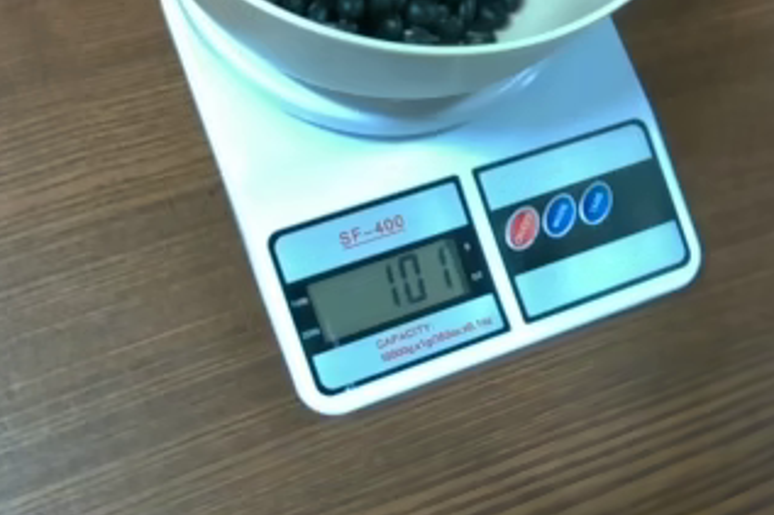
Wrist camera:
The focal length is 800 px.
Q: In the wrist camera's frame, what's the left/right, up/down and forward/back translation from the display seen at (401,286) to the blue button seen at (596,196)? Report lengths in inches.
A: right 2.7 inches, up 1.3 inches, forward 0.6 inches
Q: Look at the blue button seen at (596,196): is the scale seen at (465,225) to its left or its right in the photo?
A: left
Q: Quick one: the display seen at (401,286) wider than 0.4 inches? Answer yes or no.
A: yes
